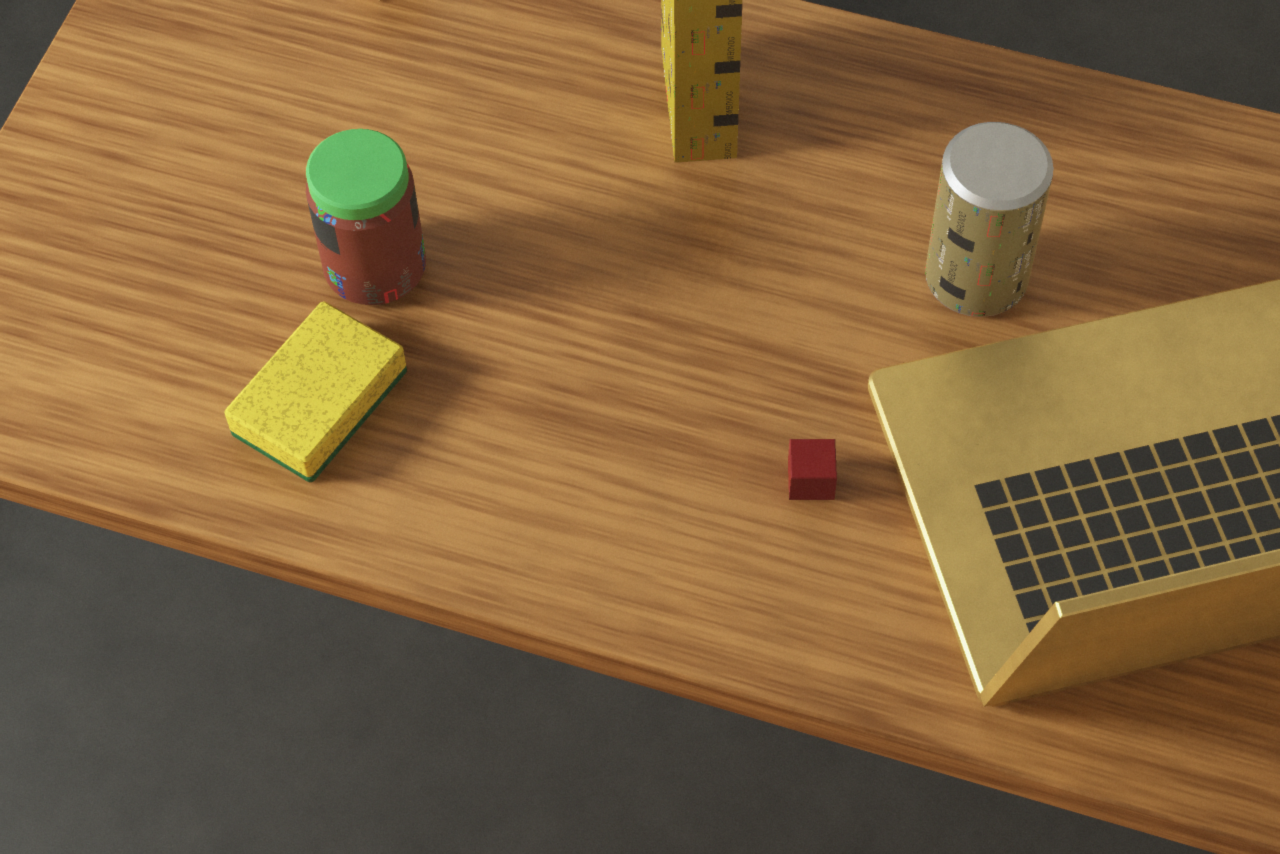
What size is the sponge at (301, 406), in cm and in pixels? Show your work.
Real size ≈ 10.3 cm
Endpoints: (262, 453), (369, 327)
Size in the image = √((369 - 262)² + (453 - 327)²) = 165 px
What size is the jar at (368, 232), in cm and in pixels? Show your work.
Real size ≈ 11.6 cm
Endpoints: (348, 130), (383, 303)
Size in the image = √((383 - 348)² + (303 - 130)²) = 177 px
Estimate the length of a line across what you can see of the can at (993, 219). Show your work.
Real size ≈ 6.4 cm
Endpoints: (935, 207), (1039, 230)
Size in the image = √((1039 - 935)² + (230 - 207)²) = 107 px
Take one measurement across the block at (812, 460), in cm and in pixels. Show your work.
Real size ≈ 3.6 cm
Endpoints: (812, 439), (812, 499)
Size in the image = 499 - 439 = 60 px
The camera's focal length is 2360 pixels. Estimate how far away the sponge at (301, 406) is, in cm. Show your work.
Depth = focal length × real size / size in the image = 2360 × 10.3 / 165 = 147.3 cm
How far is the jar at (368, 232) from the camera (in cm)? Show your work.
Depth = focal length × real size / size in the image = 2360 × 11.6 / 177 = 154.7 cm
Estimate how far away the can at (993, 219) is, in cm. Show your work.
Depth = focal length × real size / size in the image = 2360 × 6.4 / 107 = 141.2 cm
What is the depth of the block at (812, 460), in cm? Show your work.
Depth = focal length × real size / size in the image = 2360 × 3.6 / 60 = 141.6 cm
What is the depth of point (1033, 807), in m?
2.07
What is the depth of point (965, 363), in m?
1.46
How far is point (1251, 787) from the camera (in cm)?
133.0
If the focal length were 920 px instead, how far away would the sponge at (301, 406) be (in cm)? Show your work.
Depth = focal length × real size / size in the image = 920 × 10.3 / 165 = 57.4 cm
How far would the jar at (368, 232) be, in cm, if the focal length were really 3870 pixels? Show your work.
Depth = focal length × real size / size in the image = 3870 × 11.6 / 177 = 253.6 cm
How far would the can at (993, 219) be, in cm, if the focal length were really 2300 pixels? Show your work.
Depth = focal length × real size / size in the image = 2300 × 6.4 / 107 = 137.6 cm
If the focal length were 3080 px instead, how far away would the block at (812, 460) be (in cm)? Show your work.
Depth = focal length × real size / size in the image = 3080 × 3.6 / 60 = 184.8 cm
